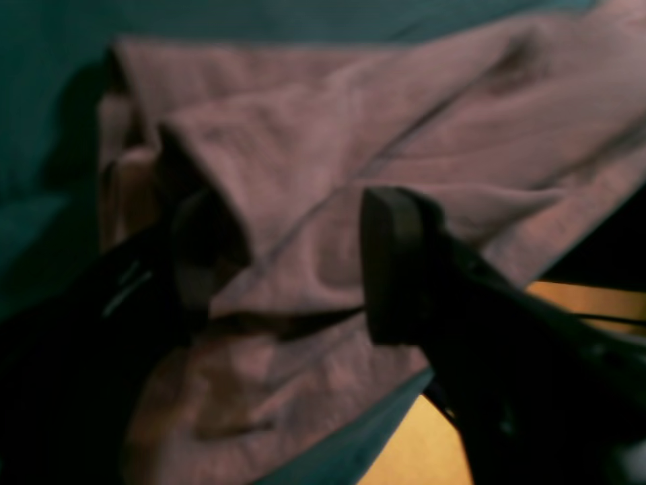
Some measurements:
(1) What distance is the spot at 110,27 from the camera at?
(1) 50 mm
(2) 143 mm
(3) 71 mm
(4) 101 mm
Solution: (2) 143 mm
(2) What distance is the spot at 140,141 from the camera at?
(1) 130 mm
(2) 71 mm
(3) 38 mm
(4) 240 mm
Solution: (1) 130 mm
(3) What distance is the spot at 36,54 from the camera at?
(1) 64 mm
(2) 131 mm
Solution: (2) 131 mm
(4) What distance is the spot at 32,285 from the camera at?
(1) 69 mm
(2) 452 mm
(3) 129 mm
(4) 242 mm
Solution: (3) 129 mm
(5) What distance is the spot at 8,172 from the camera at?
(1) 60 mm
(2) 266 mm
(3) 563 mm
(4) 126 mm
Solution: (4) 126 mm
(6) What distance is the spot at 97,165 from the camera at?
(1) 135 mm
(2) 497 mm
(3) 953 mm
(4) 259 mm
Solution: (1) 135 mm
